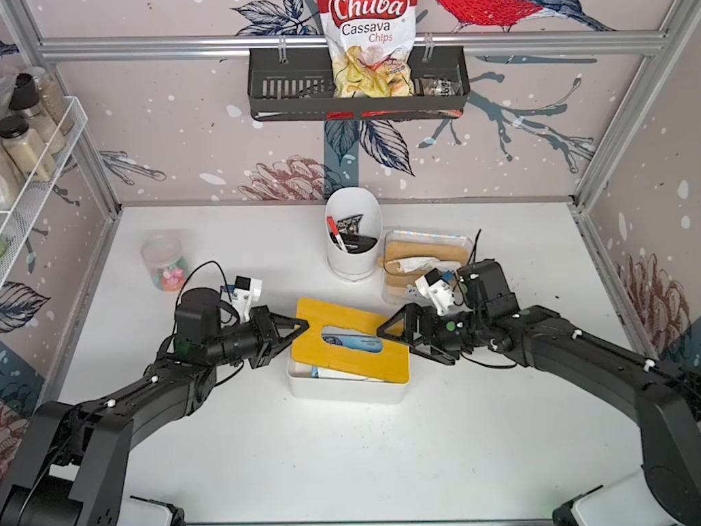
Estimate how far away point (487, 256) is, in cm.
113.4
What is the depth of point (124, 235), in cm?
119.1
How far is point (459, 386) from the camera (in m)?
0.925
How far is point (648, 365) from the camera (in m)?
0.512
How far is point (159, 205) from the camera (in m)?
1.261
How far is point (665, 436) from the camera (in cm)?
44.9
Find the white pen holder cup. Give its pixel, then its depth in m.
(353, 215), 1.053 m
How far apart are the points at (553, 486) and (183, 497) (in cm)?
61.0
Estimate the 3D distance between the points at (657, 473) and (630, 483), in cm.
8.2
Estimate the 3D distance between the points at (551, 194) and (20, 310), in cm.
123.3
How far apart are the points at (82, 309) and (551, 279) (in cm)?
104.4
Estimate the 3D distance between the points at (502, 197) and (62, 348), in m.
1.095
